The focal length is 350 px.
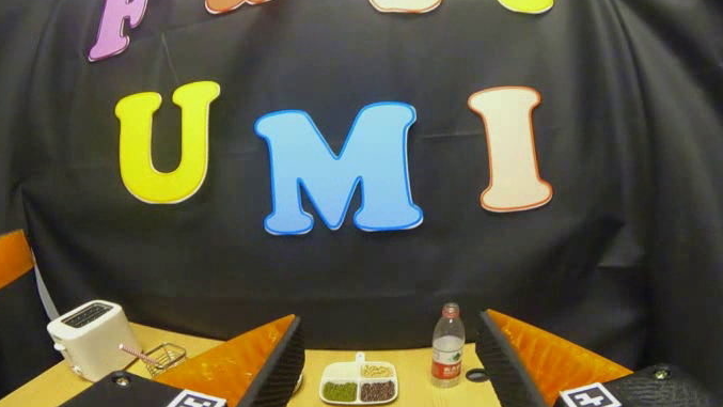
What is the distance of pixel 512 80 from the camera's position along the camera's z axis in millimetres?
657

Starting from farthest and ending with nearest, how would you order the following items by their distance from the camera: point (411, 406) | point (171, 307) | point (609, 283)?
point (171, 307), point (609, 283), point (411, 406)

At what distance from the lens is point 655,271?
54.3cm

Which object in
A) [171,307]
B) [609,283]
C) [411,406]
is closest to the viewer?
[411,406]

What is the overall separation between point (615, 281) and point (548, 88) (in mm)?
543

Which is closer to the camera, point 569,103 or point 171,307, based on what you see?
point 569,103

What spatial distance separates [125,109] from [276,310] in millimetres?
690

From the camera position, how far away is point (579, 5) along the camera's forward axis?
1.945 feet

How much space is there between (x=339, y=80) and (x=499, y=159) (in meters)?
0.39

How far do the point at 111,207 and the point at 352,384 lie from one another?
764mm

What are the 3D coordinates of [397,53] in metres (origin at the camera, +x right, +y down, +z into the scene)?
(0.075, -0.364, 0.670)

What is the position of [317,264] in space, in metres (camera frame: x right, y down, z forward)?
(-0.098, 0.155, 0.751)

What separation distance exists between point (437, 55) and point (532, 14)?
0.28 meters

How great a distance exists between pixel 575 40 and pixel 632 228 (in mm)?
527

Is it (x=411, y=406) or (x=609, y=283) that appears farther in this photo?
(x=609, y=283)

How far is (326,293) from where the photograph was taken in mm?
761

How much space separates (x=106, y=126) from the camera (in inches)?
27.44

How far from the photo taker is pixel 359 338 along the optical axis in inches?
30.56

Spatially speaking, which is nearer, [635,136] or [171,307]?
[635,136]

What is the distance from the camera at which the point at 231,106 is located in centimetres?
70.7

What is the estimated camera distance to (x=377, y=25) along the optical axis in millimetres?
661

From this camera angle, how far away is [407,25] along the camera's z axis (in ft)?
2.15

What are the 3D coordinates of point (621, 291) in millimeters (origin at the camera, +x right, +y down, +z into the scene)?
(606, 254, 619)
